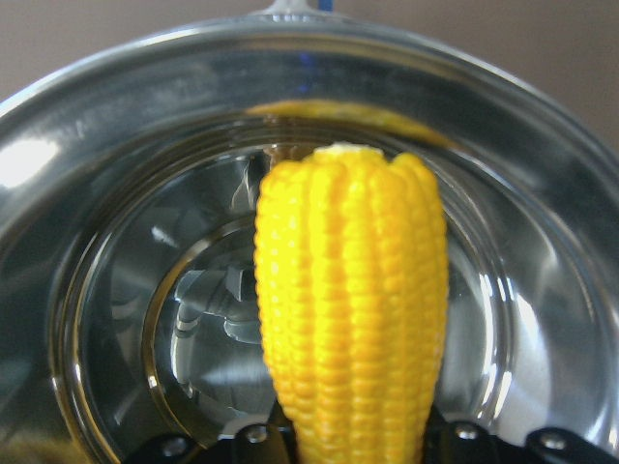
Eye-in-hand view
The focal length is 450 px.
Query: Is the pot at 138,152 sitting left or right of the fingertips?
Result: Left.
